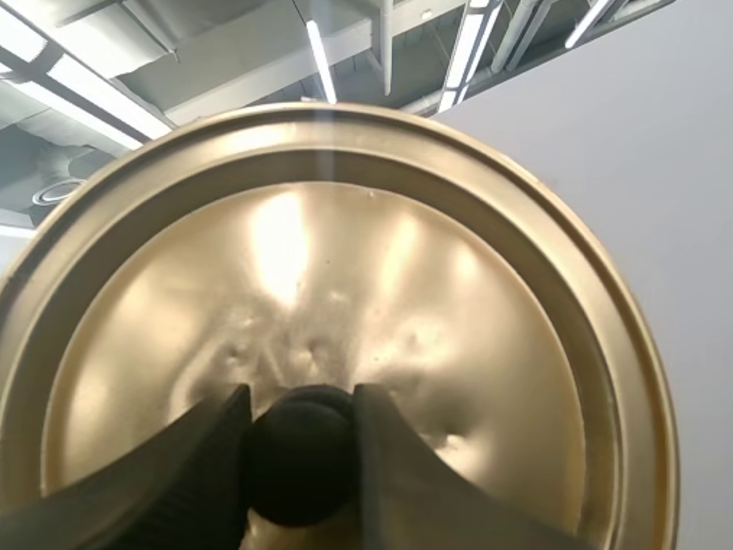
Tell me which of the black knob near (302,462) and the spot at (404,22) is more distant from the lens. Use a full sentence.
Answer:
Looking at the black knob near (302,462) and the spot at (404,22), the one further back is the spot at (404,22).
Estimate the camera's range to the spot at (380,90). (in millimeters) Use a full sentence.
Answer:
Relative to the camera, the spot at (380,90) sits at a depth of 3846 mm.
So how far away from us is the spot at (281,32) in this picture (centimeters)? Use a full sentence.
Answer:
The camera sees the spot at (281,32) at a depth of 289.1 cm.
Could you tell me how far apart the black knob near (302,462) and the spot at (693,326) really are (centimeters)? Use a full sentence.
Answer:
The vector from the black knob near (302,462) to the spot at (693,326) has a length of 34.2 cm.
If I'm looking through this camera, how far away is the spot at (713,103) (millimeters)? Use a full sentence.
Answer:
The spot at (713,103) lies at roughly 385 mm from the camera.
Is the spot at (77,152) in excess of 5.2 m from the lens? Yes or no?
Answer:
No
